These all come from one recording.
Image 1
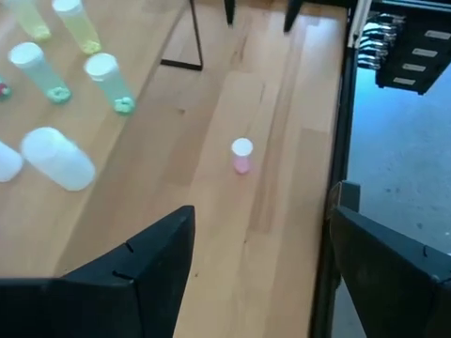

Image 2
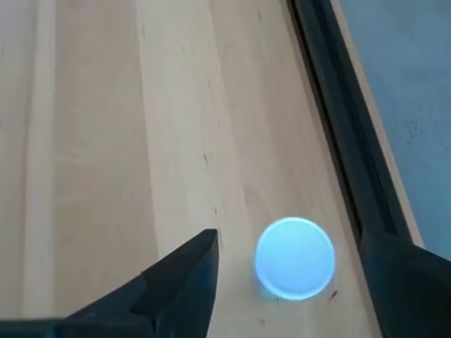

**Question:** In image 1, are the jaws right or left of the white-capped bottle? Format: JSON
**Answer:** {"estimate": "right"}

